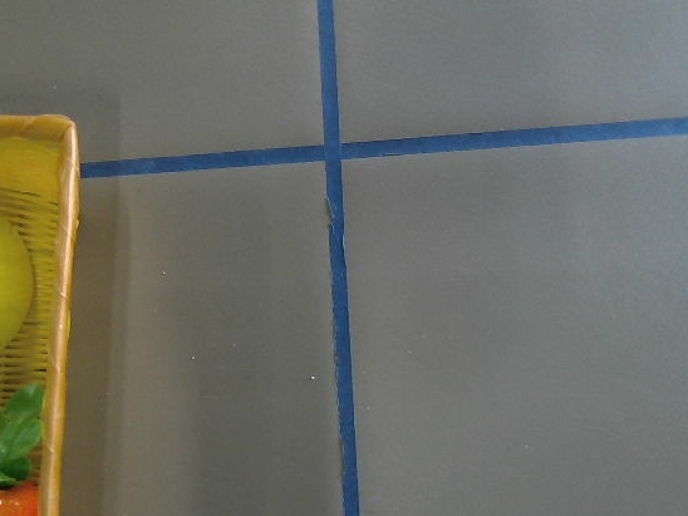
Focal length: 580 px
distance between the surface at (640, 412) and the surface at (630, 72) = 20.5cm.
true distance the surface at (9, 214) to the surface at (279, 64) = 19.9cm.
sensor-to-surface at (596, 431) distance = 34.4cm.
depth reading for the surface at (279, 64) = 37.2cm.
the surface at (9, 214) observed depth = 38.1cm.
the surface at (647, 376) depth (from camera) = 34.2cm.
